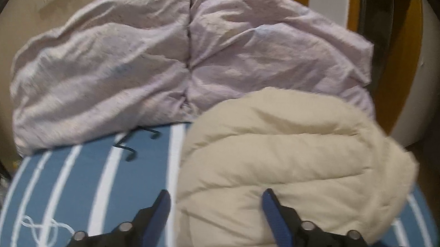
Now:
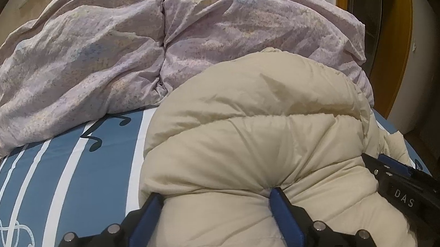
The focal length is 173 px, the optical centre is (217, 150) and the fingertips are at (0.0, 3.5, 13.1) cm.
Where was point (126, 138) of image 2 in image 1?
[160, 152]
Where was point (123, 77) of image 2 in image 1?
[154, 97]
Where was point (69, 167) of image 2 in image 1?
[108, 174]
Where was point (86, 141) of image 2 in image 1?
[121, 151]
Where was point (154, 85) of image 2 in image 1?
[181, 104]
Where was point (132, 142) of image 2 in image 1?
[166, 156]
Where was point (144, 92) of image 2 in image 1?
[172, 110]
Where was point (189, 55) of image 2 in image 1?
[212, 80]
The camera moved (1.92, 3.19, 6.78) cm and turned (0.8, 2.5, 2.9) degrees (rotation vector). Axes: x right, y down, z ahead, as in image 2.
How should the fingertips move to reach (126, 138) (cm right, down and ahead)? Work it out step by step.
In image 1: (160, 152)
Lens distortion: too large to triangulate
Depth by eye ≈ 24.1 cm
Right of the camera ≈ -14.0 cm
Down from the camera ≈ -1.8 cm
Offset = (right, down, depth) − fingertips = (-14.0, -1.8, 24.1) − (0.0, 3.5, 13.1) = (-14.0, -5.3, 11.0) cm
Between the fingers? no
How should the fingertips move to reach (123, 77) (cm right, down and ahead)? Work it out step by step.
In image 1: (154, 97)
Lens distortion: too large to triangulate
Depth by eye ≈ 25.7 cm
Right of the camera ≈ -16.7 cm
Down from the camera ≈ -13.0 cm
Offset = (right, down, depth) − fingertips = (-16.7, -13.0, 25.7) − (0.0, 3.5, 13.1) = (-16.7, -16.5, 12.6) cm
Between the fingers? no
